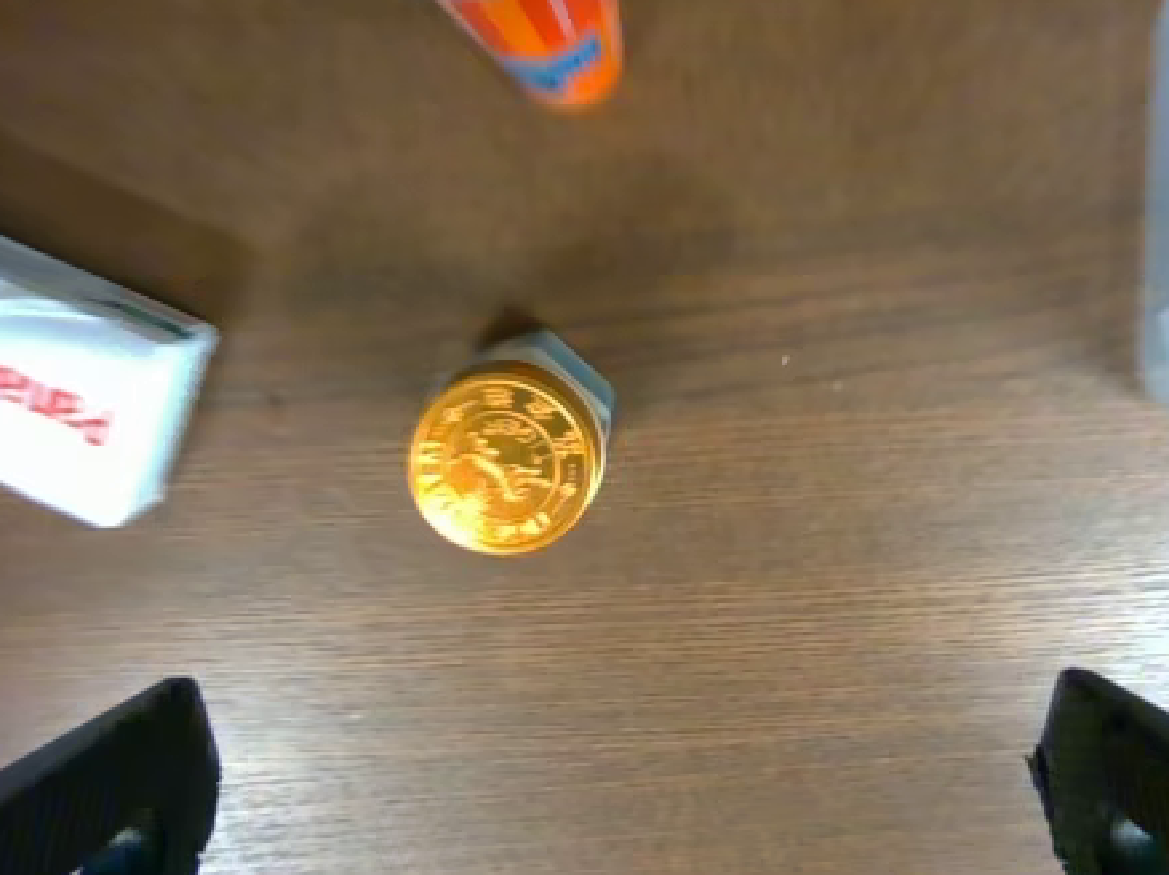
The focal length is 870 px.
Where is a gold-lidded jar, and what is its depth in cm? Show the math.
Location: (511, 438)
Opposite edges: (447, 389), (584, 512)
Apparent size = √((584 − 447)² + (512 − 389)²) = 184 px
Physical size ≈ 3.7 cm
Depth = focal length × physical size ÷ apparent size = 870 × 3.7 ÷ 184 = 17.5 cm
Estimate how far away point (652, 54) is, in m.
0.207
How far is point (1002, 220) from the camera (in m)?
0.213
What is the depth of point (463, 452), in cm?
17.5
